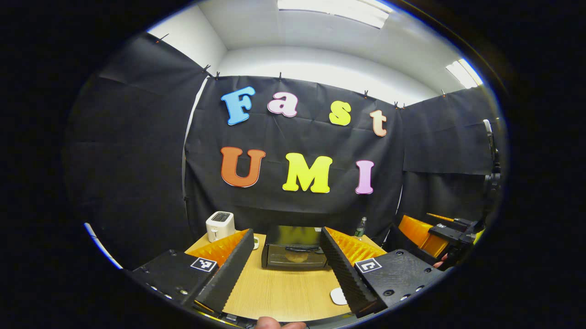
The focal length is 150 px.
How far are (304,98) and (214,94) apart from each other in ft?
2.245

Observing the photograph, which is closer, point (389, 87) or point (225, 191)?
point (225, 191)

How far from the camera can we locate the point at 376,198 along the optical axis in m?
0.967

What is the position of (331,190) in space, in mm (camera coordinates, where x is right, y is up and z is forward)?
(266, -168, 947)

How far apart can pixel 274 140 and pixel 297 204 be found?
1.612 feet

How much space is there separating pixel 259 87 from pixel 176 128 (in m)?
0.678

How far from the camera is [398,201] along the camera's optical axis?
3.187 ft

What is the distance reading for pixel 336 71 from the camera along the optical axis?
3.338 feet

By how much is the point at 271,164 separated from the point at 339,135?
52.2 centimetres

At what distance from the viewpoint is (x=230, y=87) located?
35.06 inches

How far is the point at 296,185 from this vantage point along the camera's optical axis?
92.9cm

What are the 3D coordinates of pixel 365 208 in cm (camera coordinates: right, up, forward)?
(54.5, -34.2, 95.9)

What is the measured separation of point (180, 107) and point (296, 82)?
0.874m

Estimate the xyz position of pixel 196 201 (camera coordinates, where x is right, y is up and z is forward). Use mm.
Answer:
(-647, -258, 819)

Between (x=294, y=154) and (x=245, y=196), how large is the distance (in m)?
0.439

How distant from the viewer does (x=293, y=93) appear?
95.9 centimetres

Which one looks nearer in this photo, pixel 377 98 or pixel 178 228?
pixel 178 228

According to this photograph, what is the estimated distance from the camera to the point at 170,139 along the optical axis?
631mm

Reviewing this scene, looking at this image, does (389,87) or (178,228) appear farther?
(389,87)

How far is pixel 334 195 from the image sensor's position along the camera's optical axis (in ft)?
3.101

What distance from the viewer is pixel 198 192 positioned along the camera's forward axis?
2.714ft
